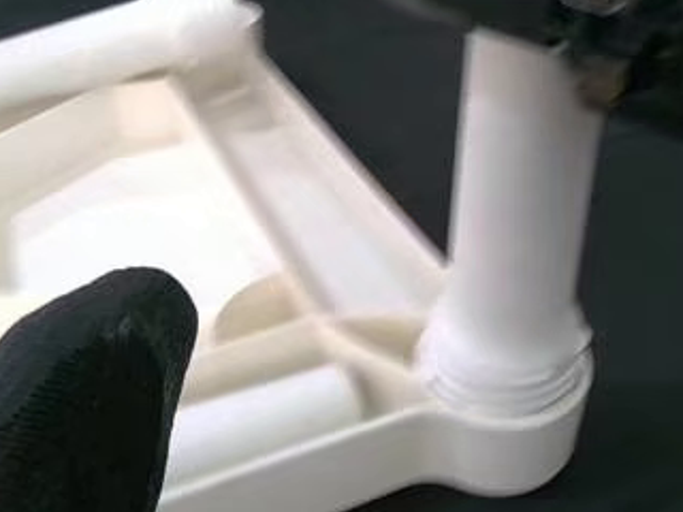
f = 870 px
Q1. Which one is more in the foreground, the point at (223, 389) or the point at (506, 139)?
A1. The point at (506, 139) sits closer.

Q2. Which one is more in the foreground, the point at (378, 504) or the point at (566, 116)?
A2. The point at (566, 116) sits closer.

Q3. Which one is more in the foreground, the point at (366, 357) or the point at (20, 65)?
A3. The point at (366, 357) sits closer.

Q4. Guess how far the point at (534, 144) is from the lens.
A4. Estimated at 21.3 centimetres.

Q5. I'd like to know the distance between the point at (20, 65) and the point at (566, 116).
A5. About 30.5 centimetres apart.

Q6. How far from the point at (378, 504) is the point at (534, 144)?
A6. Looks like 12.9 centimetres.

